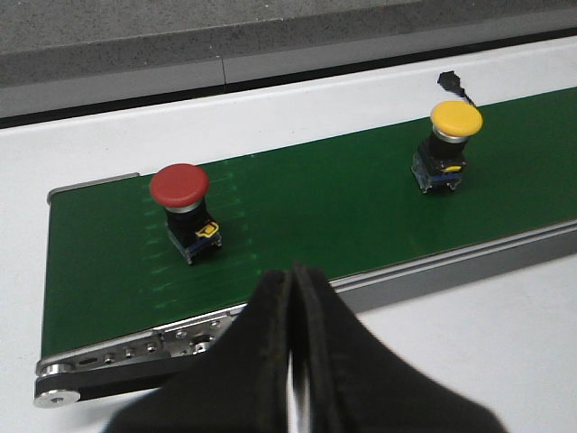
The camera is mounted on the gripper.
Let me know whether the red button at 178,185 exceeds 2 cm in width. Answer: Yes
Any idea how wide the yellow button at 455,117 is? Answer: 3.6 cm
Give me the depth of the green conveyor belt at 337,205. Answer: 37.6 cm
